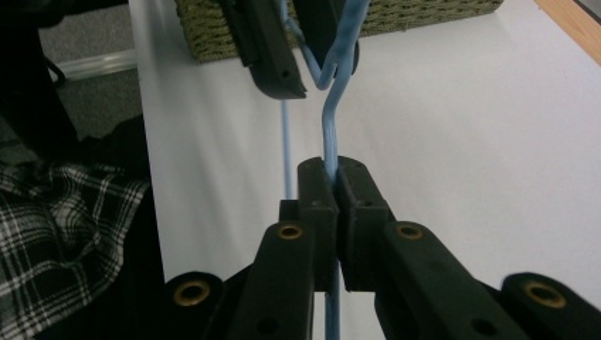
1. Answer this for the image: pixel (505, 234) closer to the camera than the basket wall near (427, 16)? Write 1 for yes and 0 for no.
1
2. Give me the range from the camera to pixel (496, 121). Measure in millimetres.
308
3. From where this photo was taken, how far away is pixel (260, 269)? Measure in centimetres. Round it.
6
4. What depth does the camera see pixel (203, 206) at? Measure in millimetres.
249
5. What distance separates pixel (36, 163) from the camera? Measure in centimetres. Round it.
32
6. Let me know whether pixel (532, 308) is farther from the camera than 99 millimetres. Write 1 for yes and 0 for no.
0
